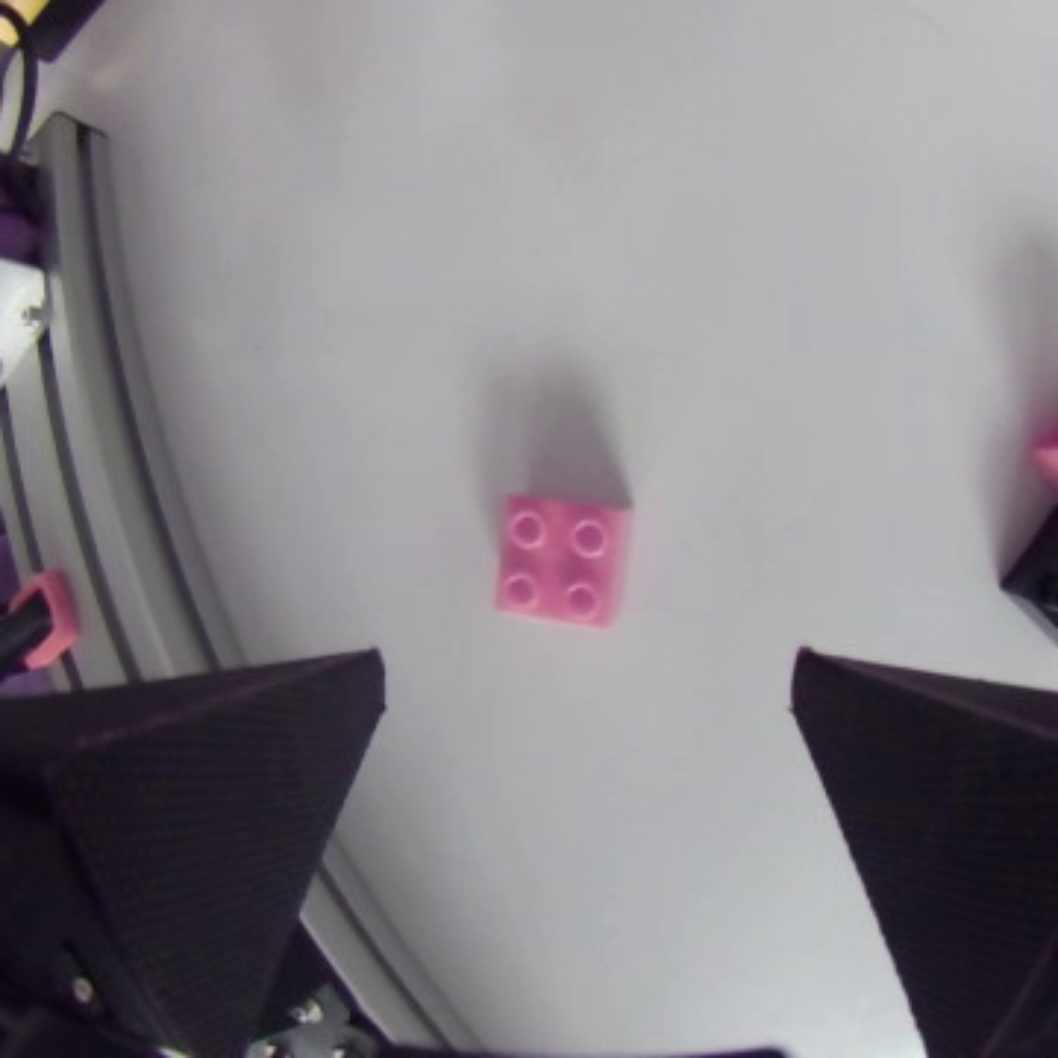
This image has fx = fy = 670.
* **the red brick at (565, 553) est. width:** 3.2 centimetres
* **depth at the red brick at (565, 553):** 17.0 centimetres
